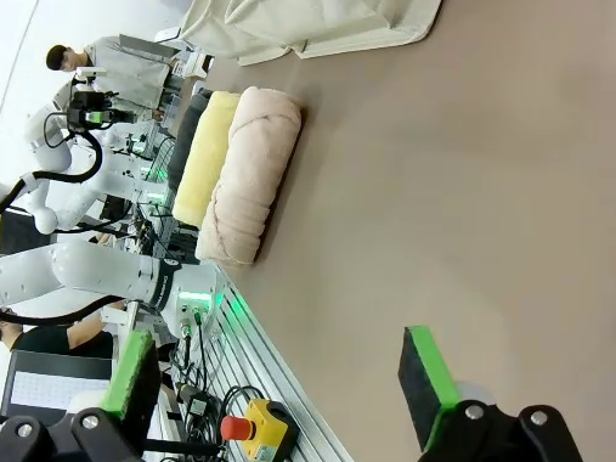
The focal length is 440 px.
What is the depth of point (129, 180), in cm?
227.9
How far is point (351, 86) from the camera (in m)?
0.43
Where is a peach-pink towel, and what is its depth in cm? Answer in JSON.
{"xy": [252, 174], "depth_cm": 48.6}
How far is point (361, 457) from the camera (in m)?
0.28
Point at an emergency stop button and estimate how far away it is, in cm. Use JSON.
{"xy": [248, 427], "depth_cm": 60.1}
